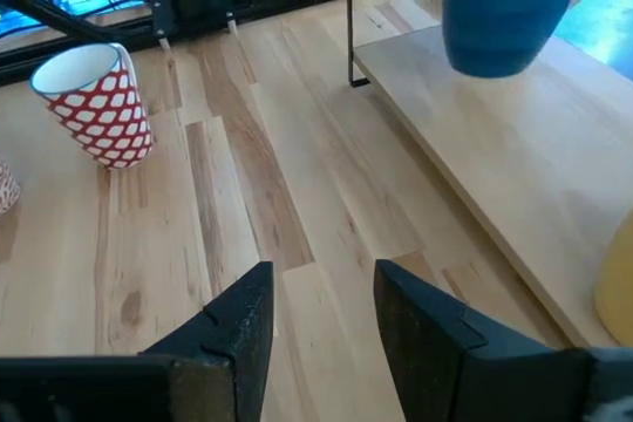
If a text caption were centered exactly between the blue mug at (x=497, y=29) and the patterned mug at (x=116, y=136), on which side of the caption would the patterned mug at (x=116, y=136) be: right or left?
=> left
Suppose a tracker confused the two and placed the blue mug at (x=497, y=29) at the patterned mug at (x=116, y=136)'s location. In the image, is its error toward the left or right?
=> left
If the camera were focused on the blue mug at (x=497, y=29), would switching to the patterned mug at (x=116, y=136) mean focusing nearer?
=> no
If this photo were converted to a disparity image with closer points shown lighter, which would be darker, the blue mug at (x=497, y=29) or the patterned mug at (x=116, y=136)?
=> the patterned mug
